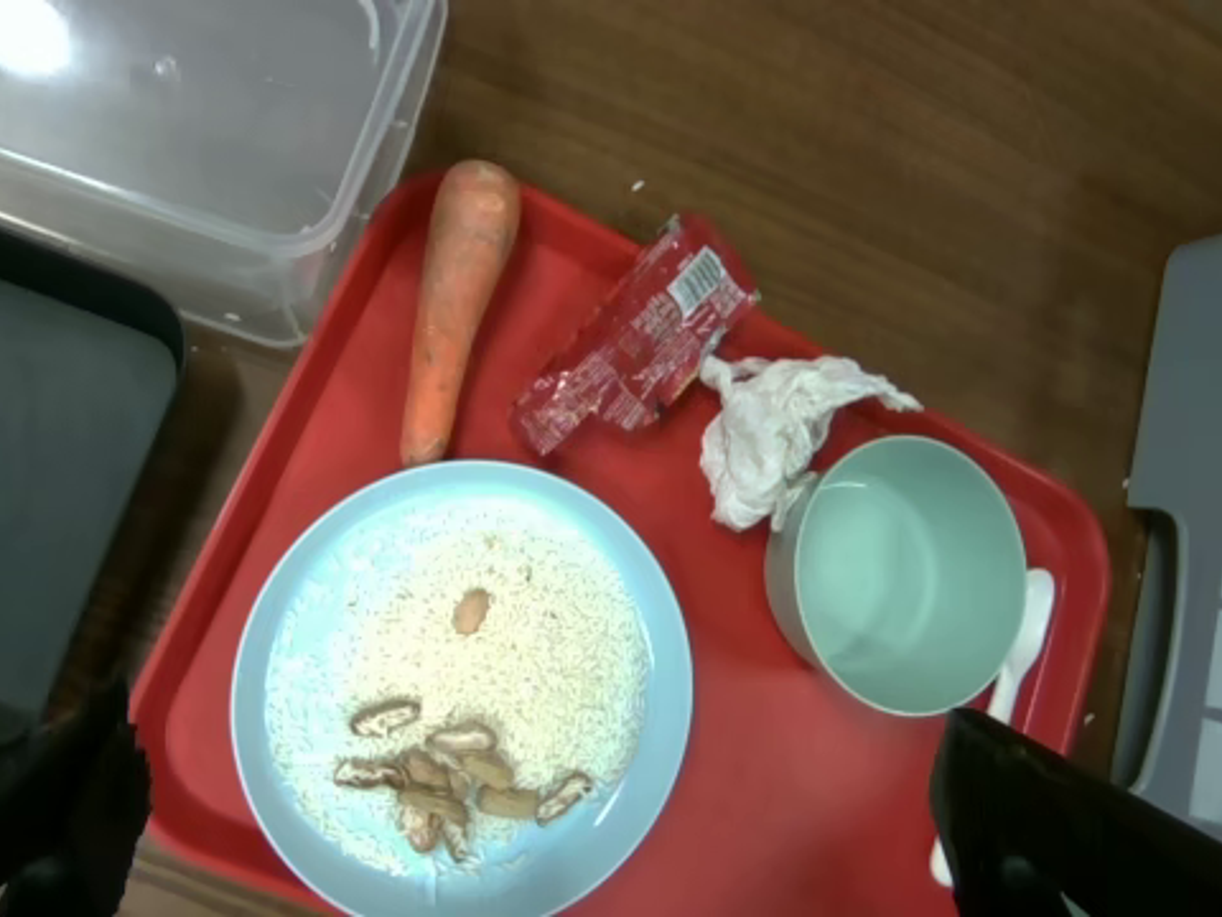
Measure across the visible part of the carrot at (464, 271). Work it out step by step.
Actual size ≈ 12.2 cm
Edge pixels: (427, 461), (486, 164)
Size in the image = sqrt((486 - 427)^2 + (461 - 164)^2) = 303 px
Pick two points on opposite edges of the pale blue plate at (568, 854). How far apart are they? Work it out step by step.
Actual size ≈ 18.7 cm
Edge pixels: (232, 689), (691, 689)
Size in the image = 691 - 232 = 459 px
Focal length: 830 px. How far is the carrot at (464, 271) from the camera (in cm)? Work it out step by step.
Depth = focal length * actual size / size in the image = 830 * 12.2 / 303 = 33.4 cm
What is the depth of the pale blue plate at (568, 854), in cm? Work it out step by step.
Depth = focal length * actual size / size in the image = 830 * 18.7 / 459 = 33.8 cm
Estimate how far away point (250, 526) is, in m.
0.326
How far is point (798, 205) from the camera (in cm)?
42.2
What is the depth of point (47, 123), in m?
0.331
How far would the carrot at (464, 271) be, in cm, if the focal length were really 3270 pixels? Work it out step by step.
Depth = focal length * actual size / size in the image = 3270 * 12.2 / 303 = 131.7 cm
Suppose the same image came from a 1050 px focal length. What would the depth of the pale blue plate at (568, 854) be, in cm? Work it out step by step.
Depth = focal length * actual size / size in the image = 1050 * 18.7 / 459 = 42.8 cm
